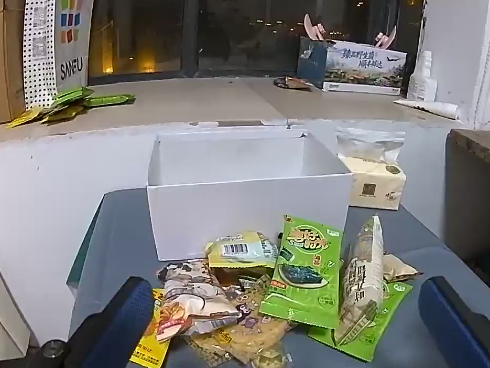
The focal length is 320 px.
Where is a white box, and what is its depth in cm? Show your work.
Position in the image: (217, 183)
Edges: (148, 200), (351, 174)
Apparent size = √((351 − 148)² + (200 − 174)²) = 205 px
Physical size ≈ 27.6 cm
Distance from the camera = focal length × physical size ÷ apparent size = 320 × 27.6 ÷ 205 = 43.1 cm
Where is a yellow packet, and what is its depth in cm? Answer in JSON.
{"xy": [150, 354], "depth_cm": 27.7}
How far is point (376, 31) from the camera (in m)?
1.149
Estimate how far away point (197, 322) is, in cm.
26.0
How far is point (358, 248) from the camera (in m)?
0.390
